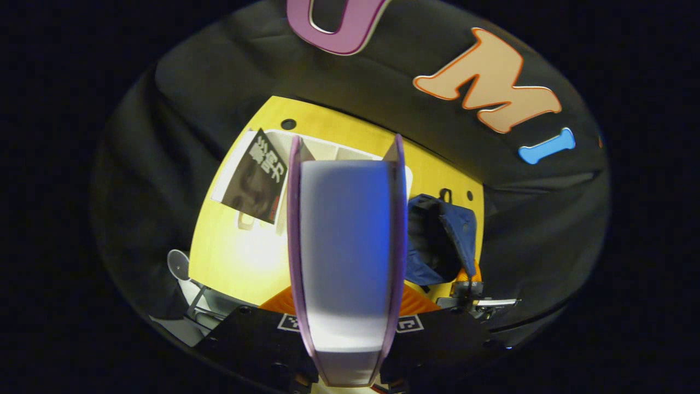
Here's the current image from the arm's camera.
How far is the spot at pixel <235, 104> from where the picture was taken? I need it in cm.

42.3 cm

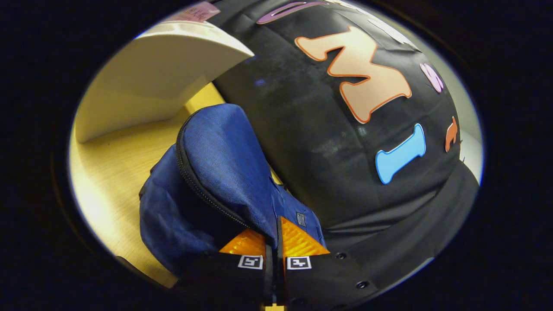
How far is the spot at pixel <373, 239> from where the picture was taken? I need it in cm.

50.7 cm

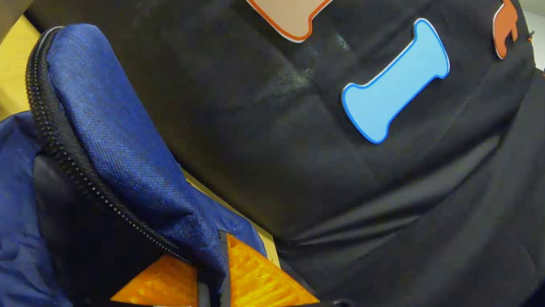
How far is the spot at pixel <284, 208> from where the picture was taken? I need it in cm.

57.1 cm

